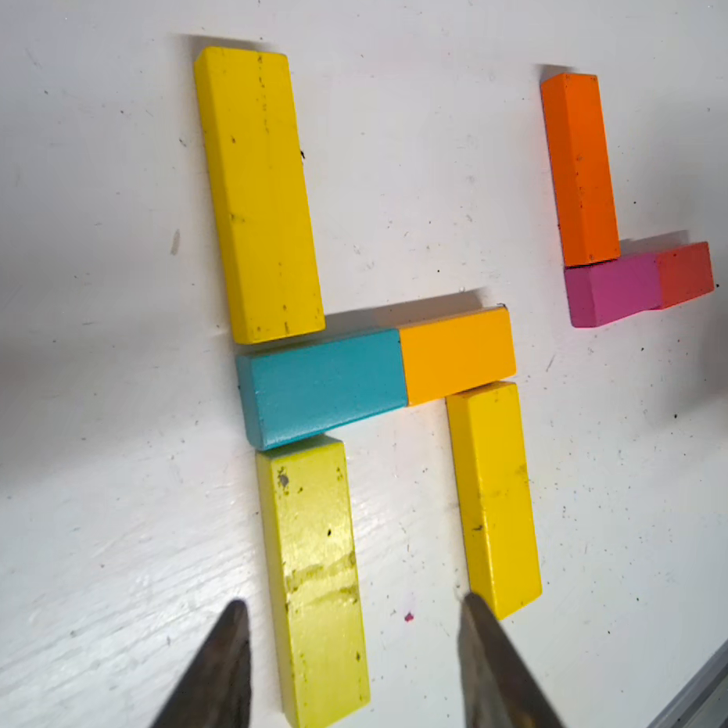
Looking at the long yellow plank at (x=481, y=410), how wide is it? I need it in m. Format: JSON Answer: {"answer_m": 0.032}
How much is the distance from the long yellow plank at (x=481, y=410) to the teal rectangular block at (x=314, y=387)? I need it in m. Format: JSON Answer: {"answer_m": 0.079}
How wide must the gripper open to fit around the teal rectangular block at (x=314, y=387)? I need it in m. Format: JSON Answer: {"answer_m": 0.028}
Which is physically bigger? the teal rectangular block at (x=314, y=387) or the long yellow plank at (x=481, y=410)
Format: JSON Answer: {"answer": "long yellow plank"}
Which is farther from the spot the photo was taken from, the long yellow plank at (x=481, y=410) or the yellow block at (x=246, y=107)? Format: JSON Answer: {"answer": "long yellow plank"}
Judging by the image, how wide do you think the yellow block at (x=246, y=107) is? I need it in m. Format: JSON Answer: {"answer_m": 0.031}
Say the depth of the teal rectangular block at (x=314, y=387). I need it in m. Format: JSON Answer: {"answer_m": 0.181}
